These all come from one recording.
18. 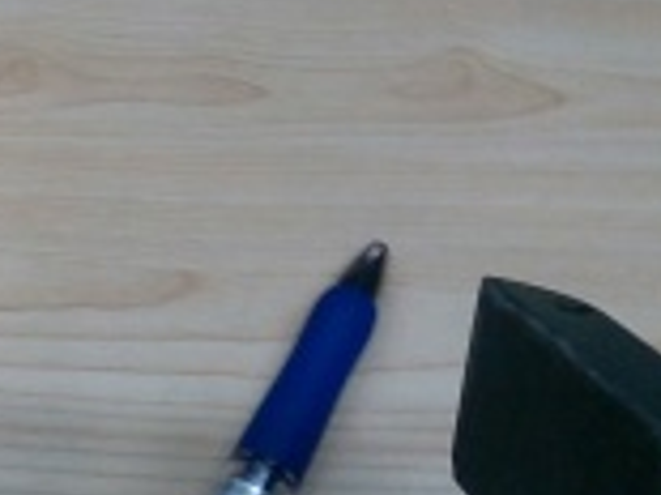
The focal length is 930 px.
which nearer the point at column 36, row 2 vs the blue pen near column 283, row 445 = blue pen near column 283, row 445
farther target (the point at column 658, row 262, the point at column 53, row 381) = point at column 658, row 262
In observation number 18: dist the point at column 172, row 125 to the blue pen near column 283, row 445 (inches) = 3
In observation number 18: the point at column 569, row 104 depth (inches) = 9
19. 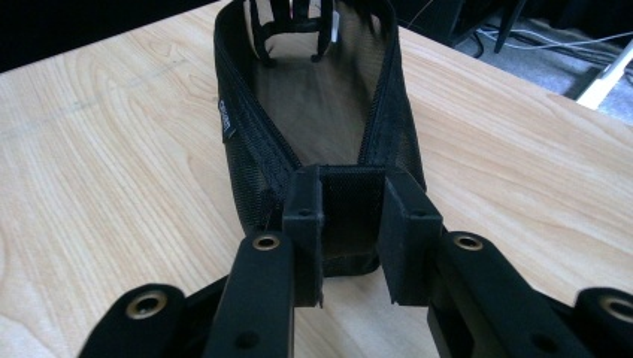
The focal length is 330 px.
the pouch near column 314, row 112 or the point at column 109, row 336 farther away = pouch near column 314, row 112
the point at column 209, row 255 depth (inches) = 6
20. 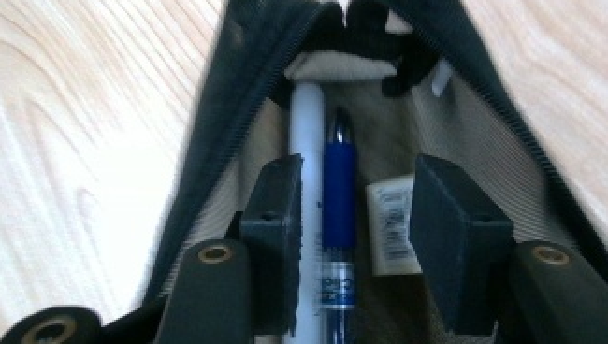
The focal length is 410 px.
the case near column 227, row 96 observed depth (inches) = 4
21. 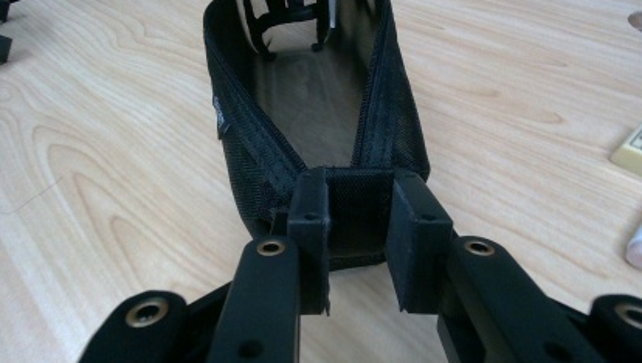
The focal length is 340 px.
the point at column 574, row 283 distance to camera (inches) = 6
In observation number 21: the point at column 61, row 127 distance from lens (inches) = 9
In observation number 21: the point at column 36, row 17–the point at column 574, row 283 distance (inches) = 20
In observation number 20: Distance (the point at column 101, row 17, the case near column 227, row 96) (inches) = 5
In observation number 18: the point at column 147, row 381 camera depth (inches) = 6
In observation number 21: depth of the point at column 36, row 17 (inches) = 14
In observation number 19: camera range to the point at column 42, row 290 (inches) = 6
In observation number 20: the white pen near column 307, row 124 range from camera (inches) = 6
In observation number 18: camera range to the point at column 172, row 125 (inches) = 8
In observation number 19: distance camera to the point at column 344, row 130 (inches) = 9
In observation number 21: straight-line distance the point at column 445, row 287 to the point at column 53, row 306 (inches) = 7
